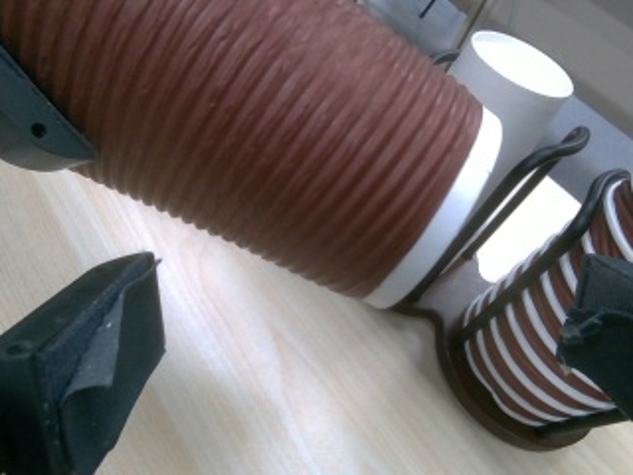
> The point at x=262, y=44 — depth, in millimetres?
72 mm.
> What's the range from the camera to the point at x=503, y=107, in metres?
0.19 m.
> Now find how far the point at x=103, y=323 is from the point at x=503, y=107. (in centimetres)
18 cm.
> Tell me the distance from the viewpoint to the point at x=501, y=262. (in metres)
0.33 m.
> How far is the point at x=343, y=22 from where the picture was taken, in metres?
0.08 m.
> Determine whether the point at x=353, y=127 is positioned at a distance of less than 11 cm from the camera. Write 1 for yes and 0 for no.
1
